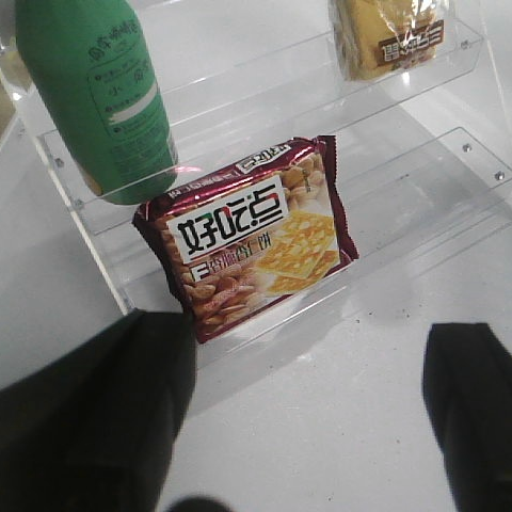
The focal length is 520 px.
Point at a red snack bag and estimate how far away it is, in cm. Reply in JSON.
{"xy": [246, 235], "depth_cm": 35.4}
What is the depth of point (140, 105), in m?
0.308
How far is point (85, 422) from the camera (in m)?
0.080
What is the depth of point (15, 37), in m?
0.275
